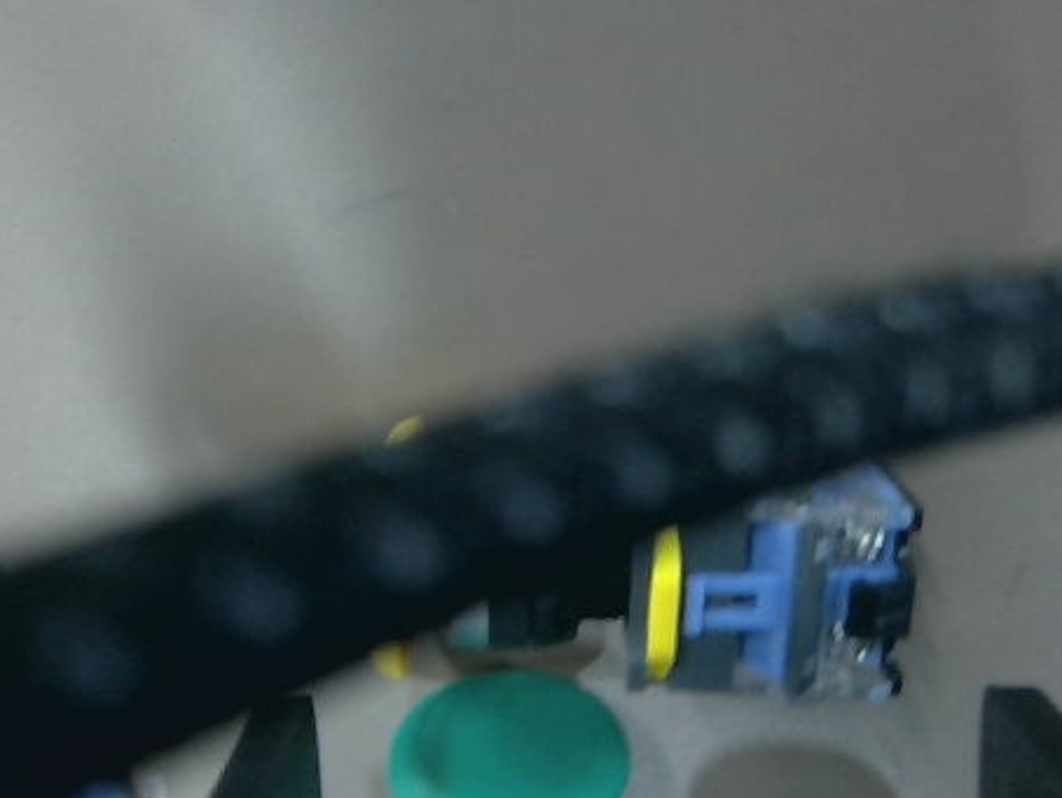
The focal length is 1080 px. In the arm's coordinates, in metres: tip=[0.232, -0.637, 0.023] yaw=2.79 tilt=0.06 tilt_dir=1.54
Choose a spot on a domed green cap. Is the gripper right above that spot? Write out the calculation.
Domed green cap: at (511, 759)
Going straight down, the gripper lands at: (624, 623)
Error right in the image ≈ -0.021 m
Error up in the image ≈ -0.019 m
Image right, in the arm's axes = (cos(yaw), sin(yaw)) = (cos(2.79), sin(2.79)) = (-0.939, 0.344)
Image up, in the arm's axes = (-sin(yaw), cos(yaw)) = (-0.344, -0.939)
Move = error right · image right + error up · image up = -0.021 · (-0.939, 0.344) + (-0.019) · (-0.344, -0.939) = (0.026, 0.011) m
Target = tip + move = (0.232, -0.637) + (0.026, 0.011) = (0.258, -0.626) m
Length of the move = √(0.026² + 0.011²) = 0.028 m
Lined up (within 0.02 m)? 0.028 ≥ 0.02, so no
